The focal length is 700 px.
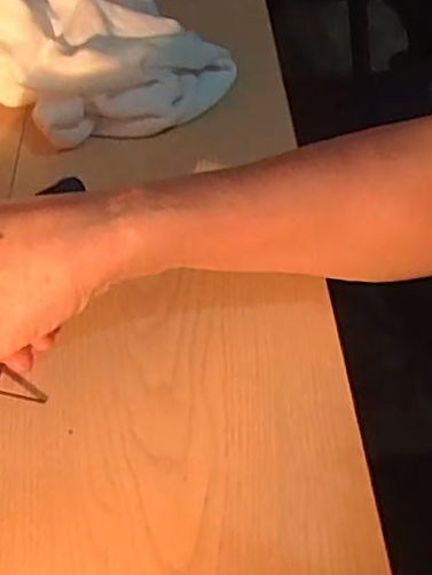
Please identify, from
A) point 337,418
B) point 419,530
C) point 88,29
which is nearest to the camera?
point 337,418

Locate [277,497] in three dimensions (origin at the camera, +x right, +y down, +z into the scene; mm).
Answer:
(28, 97, 332)

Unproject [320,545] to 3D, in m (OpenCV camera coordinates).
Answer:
(0.045, 0.113, 0.319)

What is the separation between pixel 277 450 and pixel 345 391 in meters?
0.049

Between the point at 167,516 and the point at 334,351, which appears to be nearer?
the point at 167,516

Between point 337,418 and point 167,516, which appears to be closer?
point 167,516

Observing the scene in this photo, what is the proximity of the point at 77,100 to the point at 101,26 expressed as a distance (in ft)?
0.178

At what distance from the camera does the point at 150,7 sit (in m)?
0.512

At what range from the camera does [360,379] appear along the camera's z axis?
103.4 cm

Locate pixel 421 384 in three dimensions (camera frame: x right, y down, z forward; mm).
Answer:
(293, 137, 1028)

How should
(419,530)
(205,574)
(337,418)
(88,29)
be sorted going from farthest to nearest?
(419,530) > (88,29) > (337,418) > (205,574)

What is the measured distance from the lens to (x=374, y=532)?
32.2cm

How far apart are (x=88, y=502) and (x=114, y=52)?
0.935 ft

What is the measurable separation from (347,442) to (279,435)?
0.108 ft

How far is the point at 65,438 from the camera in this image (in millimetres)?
343

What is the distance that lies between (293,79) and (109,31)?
0.646m

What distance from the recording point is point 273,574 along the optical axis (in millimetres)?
311

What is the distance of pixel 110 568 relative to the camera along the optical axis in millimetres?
308

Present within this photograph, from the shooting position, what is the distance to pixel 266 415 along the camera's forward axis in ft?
1.180

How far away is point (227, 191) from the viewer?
12.60 inches

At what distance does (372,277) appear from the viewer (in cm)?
38.7

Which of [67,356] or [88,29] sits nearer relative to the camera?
[67,356]
